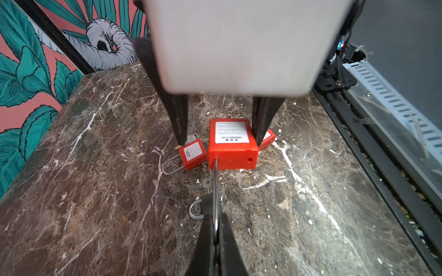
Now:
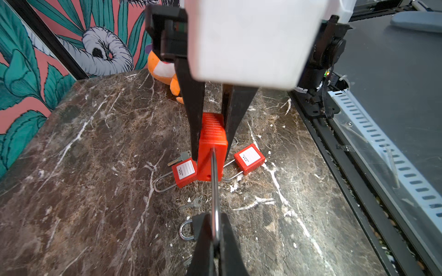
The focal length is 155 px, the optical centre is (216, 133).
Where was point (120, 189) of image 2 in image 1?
[130, 173]
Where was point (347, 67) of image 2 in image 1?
[364, 37]
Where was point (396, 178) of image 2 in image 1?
[425, 149]
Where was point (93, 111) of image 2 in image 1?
[101, 102]
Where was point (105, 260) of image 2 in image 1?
[118, 240]
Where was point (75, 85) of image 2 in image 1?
[83, 80]
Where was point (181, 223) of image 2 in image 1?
[191, 204]
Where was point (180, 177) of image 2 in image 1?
[188, 159]
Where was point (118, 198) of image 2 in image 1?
[128, 182]
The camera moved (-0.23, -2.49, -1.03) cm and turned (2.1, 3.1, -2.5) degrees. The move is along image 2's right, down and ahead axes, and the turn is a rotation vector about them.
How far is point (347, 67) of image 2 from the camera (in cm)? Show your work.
Same point in image 1: (364, 37)
Lens distortion: small, but non-square pixels can throw off triangulation
Depth: about 42.3 cm
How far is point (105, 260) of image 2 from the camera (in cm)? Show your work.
Same point in image 1: (118, 240)
Lens distortion: small, but non-square pixels can throw off triangulation
Depth: about 24.0 cm
